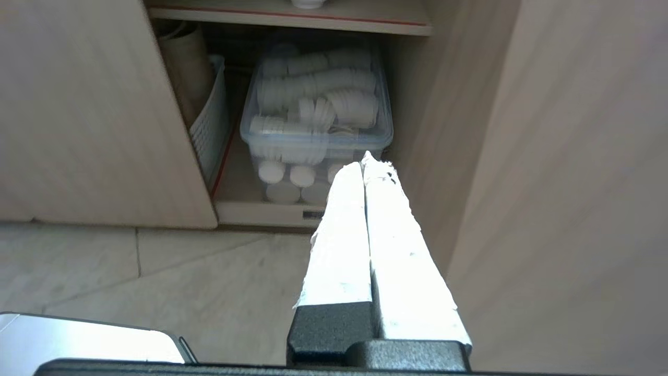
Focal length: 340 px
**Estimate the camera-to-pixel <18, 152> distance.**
About 59.8 cm

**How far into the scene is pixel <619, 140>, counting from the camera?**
About 22.2 cm

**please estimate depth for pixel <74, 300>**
About 71.4 cm

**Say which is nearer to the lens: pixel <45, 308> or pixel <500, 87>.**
Pixel <500, 87>

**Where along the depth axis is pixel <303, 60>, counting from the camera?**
About 82.7 cm

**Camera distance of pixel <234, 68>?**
About 103.8 cm

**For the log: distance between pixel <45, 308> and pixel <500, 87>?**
About 93.9 cm

